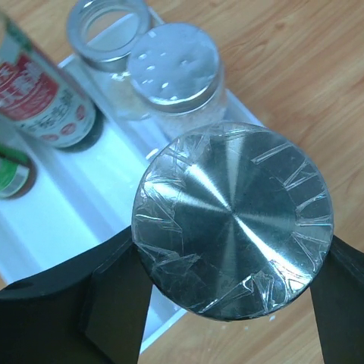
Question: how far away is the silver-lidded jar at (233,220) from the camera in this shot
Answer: 0.102 m.

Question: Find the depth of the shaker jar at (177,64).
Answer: 0.200 m.

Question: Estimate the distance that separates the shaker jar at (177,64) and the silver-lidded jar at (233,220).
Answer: 0.129 m.

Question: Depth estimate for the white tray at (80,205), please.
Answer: 0.356 m.

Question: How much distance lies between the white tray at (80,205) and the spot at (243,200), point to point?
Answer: 0.282 m.

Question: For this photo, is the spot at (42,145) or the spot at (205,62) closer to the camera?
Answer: The spot at (205,62).

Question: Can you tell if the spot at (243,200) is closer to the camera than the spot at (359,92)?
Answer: Yes.

